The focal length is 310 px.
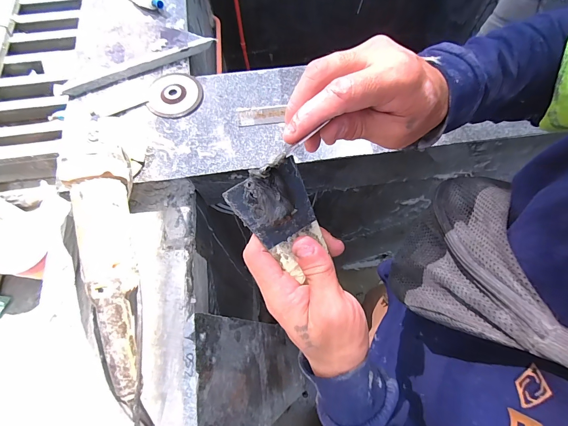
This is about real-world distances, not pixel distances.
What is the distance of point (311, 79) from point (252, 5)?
1.76 metres

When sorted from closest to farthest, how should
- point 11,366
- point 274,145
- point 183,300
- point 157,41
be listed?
point 183,300 < point 274,145 < point 157,41 < point 11,366

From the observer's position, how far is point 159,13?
2.034 feet

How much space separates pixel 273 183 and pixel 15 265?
1.68 m

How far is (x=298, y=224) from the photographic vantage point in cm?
23.1

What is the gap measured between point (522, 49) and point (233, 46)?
1.79 metres

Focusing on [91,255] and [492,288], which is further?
[91,255]

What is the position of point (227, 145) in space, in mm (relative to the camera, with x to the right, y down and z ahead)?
(-93, -111, 505)

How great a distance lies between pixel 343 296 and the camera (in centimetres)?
21.5

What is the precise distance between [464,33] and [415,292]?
1.69m

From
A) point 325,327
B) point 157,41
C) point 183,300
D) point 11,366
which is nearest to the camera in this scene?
point 325,327

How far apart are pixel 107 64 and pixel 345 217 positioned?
642 mm

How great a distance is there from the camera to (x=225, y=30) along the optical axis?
1.68m

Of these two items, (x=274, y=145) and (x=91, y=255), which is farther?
(x=274, y=145)

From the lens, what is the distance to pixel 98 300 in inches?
14.57

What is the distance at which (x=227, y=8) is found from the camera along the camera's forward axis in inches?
62.15

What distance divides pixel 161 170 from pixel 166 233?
9.9cm

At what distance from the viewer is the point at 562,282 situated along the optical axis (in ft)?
0.67

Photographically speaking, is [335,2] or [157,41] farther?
[335,2]

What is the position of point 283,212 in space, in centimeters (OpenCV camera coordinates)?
(-0.1, -0.1, 21.0)

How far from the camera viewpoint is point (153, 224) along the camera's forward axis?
49.8 cm

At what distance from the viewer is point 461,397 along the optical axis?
0.861 feet

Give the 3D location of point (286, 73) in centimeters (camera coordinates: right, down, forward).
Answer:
(0.5, -25.6, 56.4)
